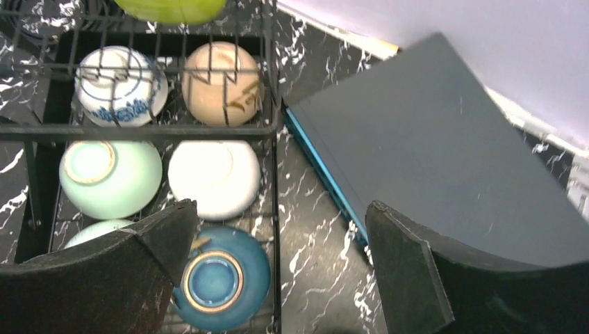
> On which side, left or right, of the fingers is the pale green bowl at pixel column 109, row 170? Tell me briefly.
Easy: left.
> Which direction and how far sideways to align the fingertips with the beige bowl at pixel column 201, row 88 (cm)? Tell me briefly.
11 cm to the left, more or less.
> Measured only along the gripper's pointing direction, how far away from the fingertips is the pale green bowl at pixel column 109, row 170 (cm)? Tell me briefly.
Close to 14 cm.
